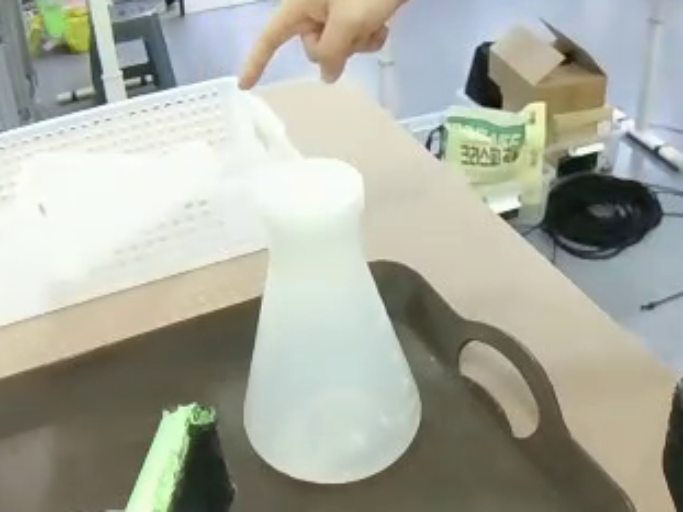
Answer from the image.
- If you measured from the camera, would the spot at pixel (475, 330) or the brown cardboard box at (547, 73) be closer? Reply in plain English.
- The spot at pixel (475, 330), I think.
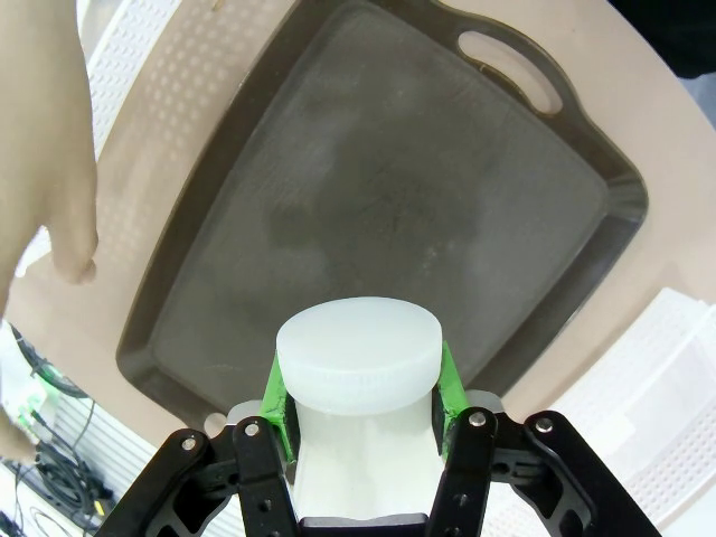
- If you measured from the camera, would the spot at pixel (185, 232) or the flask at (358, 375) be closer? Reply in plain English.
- The flask at (358, 375), I think.
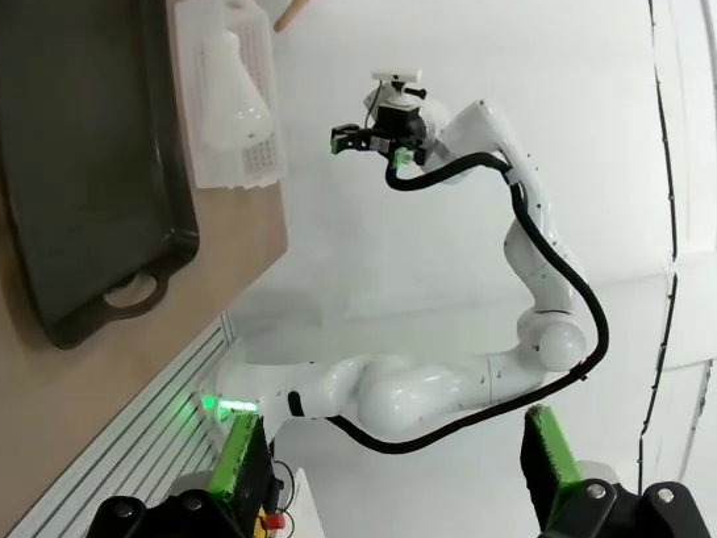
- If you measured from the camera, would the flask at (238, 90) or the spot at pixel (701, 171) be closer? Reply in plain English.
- The flask at (238, 90), I think.
